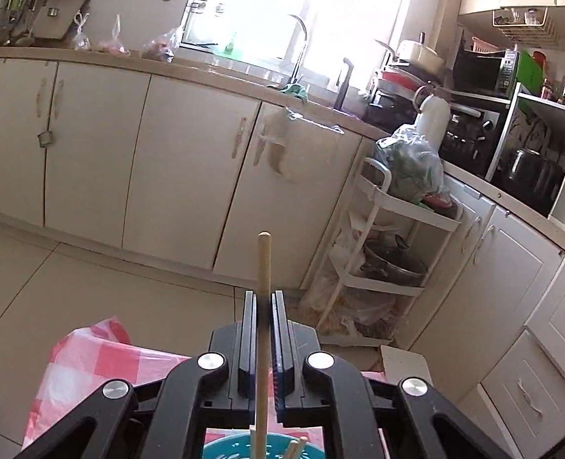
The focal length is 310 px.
Pixel (264, 341) lies at roughly 117 mm from the camera.
The camera is separated from pixel (138, 203) by 1004 mm.
Of pixel (431, 155) and pixel (220, 228), the shallower in depth is pixel (431, 155).
